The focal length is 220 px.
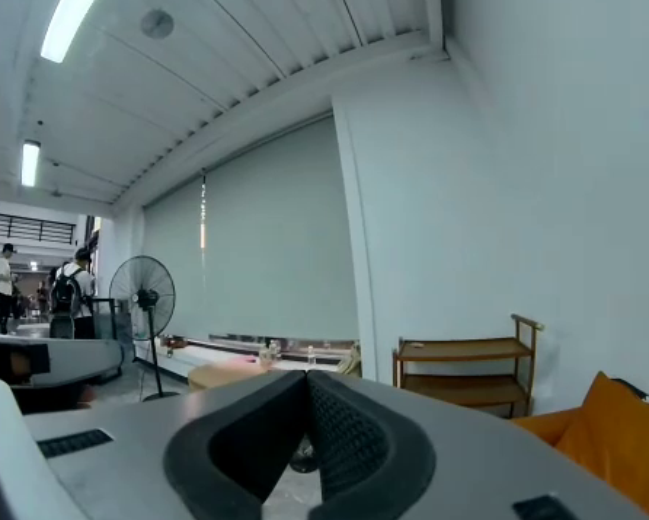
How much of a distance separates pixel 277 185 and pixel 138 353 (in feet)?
11.063

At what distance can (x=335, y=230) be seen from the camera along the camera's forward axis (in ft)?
5.664

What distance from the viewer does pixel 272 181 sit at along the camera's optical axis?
1998mm

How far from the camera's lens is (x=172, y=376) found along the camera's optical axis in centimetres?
217.3

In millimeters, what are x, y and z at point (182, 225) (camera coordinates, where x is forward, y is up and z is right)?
(2542, 475, -1857)

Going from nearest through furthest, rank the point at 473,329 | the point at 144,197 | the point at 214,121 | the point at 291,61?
1. the point at 473,329
2. the point at 291,61
3. the point at 214,121
4. the point at 144,197

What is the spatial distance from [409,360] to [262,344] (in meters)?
1.427

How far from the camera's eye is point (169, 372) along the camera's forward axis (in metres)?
2.195

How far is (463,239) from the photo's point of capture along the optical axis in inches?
47.17

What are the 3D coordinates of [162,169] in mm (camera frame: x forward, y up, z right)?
(2377, 1232, -2135)

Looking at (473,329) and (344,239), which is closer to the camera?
(473,329)

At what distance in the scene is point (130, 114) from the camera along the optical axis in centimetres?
154.4

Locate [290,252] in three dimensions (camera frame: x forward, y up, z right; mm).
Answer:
(1874, 64, -293)

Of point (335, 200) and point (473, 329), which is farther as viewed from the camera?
point (335, 200)

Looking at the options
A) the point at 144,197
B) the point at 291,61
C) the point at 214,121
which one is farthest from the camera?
the point at 144,197

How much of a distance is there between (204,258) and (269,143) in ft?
4.806

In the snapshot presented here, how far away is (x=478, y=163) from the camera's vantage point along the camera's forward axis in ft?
3.857

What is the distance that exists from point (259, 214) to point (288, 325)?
3.518ft

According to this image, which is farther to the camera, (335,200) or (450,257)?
(335,200)

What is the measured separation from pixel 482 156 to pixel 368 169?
29.05 inches

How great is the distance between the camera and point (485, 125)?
1148mm

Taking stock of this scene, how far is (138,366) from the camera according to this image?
246.6cm

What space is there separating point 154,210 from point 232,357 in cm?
271.1
